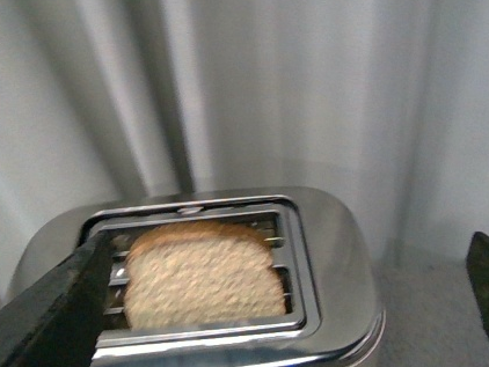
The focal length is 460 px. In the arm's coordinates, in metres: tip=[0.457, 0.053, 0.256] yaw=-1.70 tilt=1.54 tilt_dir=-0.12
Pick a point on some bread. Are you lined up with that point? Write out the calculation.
Bread: pixel (206, 278)
Spot straight below the gripper: below the picture
Gap right in the picture ≈ -0.056 m
Gap up in the picture ≈ 0.143 m
Picture right, in the arm's axes = (cos(yaw), sin(yaw)) = (cos(-1.70), sin(-1.70)) = (-0.129, -0.992)
Picture up, in the arm's axes = (-sin(yaw), cos(yaw)) = (0.992, -0.129)
Move = gap right × picture right + gap up × picture up = -0.056 × (-0.129, -0.992) + 0.143 × (0.992, -0.129) = (0.149, 0.037) m
Goal = tip + move = (0.457, 0.053) + (0.149, 0.037) = (0.606, 0.090) m
Length of the move = √(0.149² + 0.037²) = 0.154 m
Lined up (within 0.02 m)? 0.154 ≥ 0.02, so no
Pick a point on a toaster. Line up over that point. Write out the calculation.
Toaster: pixel (336, 285)
Spot straight below the gripper: below the picture
Gap right in the picture ≈ 0.030 m
Gap up in the picture ≈ 0.136 m
Picture right, in the arm's axes = (cos(yaw), sin(yaw)) = (cos(-1.70), sin(-1.70)) = (-0.129, -0.992)
Picture up, in the arm's axes = (-sin(yaw), cos(yaw)) = (0.992, -0.129)
Move = gap right × picture right + gap up × picture up = 0.030 × (-0.129, -0.992) + 0.136 × (0.992, -0.129) = (0.131, -0.047) m
Goal = tip + move = (0.457, 0.053) + (0.131, -0.047) = (0.588, 0.006) m
Length of the move = √(0.131² + (-0.047)²) = 0.139 m
Lined up to begin with (within 0.02 m)? 0.139 ≥ 0.02, so no
